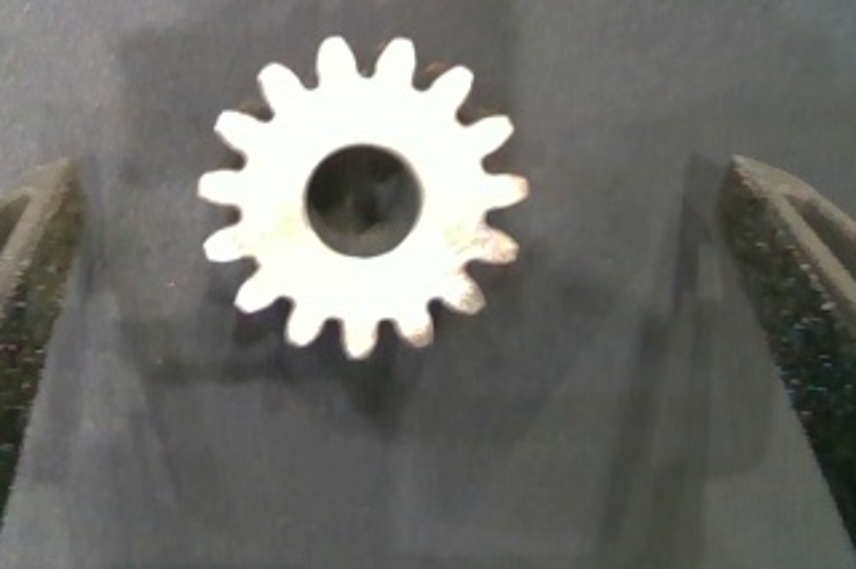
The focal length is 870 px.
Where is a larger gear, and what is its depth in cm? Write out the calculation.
Pixel: (357, 116)
Edges: (204, 197), (522, 197)
Span in the image = 522 - 204 = 318 px
Physical span ≈ 4.0 cm
Depth = focal length · physical span / span in the image = 870 · 4.0 / 318 = 10.9 cm
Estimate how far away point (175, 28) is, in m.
0.13
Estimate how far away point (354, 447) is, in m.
0.14
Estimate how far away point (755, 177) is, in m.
0.12
